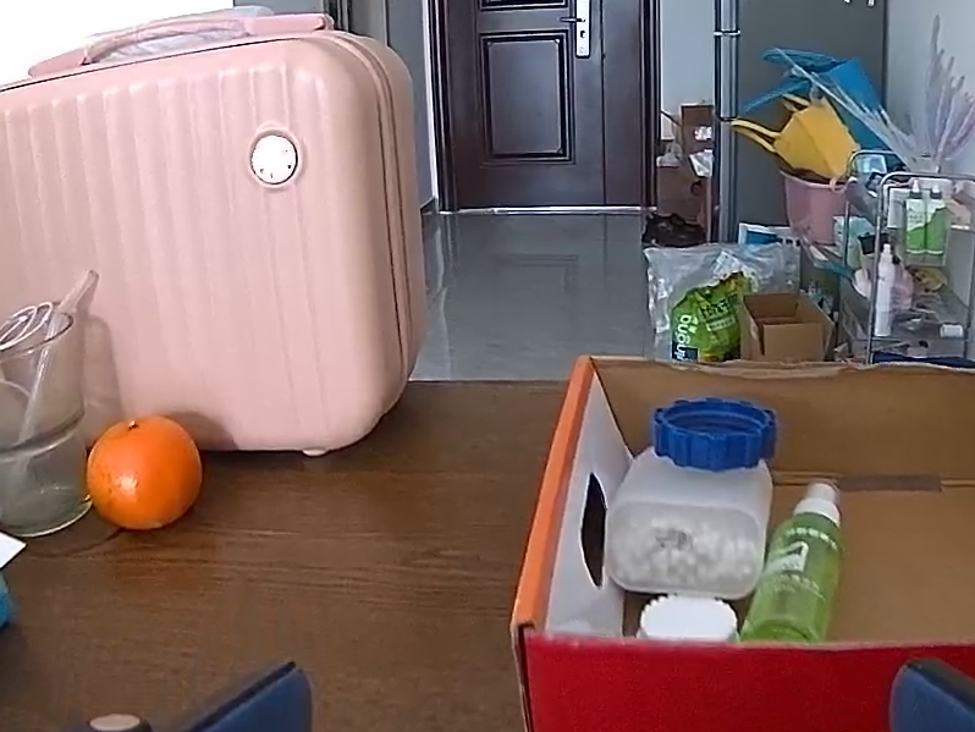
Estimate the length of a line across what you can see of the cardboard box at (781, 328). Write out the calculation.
True size ≈ 22.4 cm
Edge pixels: (744, 328), (832, 328)
Size in the image = 832 - 744 = 88 px
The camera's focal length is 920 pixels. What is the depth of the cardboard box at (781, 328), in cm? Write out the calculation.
Depth = focal length × true size / size in the image = 920 × 22.4 / 88 = 234.2 cm
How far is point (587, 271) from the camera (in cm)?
367.9
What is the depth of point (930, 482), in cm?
47.4
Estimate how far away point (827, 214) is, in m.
2.492
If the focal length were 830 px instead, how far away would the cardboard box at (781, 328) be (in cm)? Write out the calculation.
Depth = focal length × true size / size in the image = 830 × 22.4 / 88 = 211.3 cm
